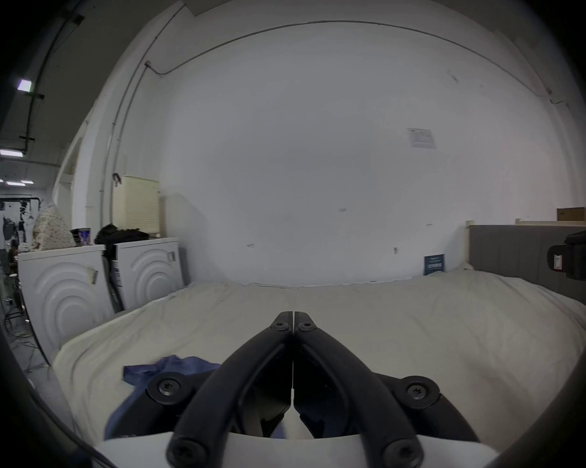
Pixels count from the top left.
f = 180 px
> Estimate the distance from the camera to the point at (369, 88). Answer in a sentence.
The camera sees the point at (369, 88) at a depth of 1033 millimetres.
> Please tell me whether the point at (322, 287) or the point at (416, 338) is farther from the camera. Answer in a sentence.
For the point at (322, 287) versus the point at (416, 338), the deeper object is the point at (322, 287).
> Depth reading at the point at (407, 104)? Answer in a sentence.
The photo places the point at (407, 104) at a depth of 985 millimetres.
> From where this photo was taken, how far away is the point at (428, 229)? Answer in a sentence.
The camera is separated from the point at (428, 229) by 1015 millimetres.
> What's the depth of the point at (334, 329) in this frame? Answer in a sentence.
The camera is separated from the point at (334, 329) by 545 millimetres.
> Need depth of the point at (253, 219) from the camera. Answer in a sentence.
Looking through the camera, the point at (253, 219) is about 1238 millimetres away.
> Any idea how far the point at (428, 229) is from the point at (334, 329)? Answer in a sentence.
The straight-line distance between the point at (428, 229) and the point at (334, 329) is 981 millimetres.
